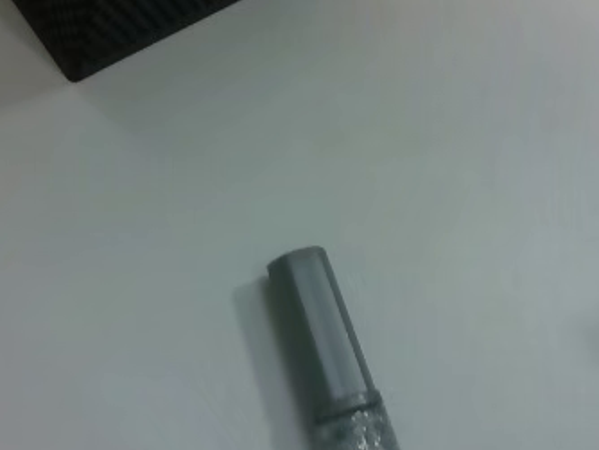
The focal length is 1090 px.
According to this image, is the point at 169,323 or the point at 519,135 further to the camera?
the point at 519,135

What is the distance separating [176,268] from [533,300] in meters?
0.08

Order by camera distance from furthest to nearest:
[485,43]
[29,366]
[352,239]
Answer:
[485,43]
[352,239]
[29,366]

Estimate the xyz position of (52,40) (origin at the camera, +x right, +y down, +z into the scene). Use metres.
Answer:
(-0.050, -0.037, 0.219)

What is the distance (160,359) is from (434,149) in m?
0.08

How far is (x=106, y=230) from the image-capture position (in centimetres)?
21.4

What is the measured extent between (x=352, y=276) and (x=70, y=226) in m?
0.06

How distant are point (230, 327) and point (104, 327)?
0.97 inches

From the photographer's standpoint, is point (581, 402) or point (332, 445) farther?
point (581, 402)

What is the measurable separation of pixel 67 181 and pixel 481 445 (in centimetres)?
9.8

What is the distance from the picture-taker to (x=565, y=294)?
240mm

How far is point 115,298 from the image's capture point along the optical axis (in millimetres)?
209

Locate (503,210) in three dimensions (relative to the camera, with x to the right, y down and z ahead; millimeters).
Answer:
(44, -3, 243)

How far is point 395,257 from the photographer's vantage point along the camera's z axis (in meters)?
0.23

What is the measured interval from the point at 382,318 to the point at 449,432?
26mm

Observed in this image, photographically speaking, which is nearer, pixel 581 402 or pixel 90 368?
pixel 90 368

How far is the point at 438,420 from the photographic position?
220 millimetres

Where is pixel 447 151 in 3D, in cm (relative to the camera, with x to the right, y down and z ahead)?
(3.3, -1.6, 24.5)

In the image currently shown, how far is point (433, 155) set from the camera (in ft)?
0.80

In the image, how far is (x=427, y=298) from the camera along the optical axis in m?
0.23

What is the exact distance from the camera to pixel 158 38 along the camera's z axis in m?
0.23

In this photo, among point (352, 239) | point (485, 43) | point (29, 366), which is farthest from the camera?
point (485, 43)

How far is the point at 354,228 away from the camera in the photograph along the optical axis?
23.0 cm
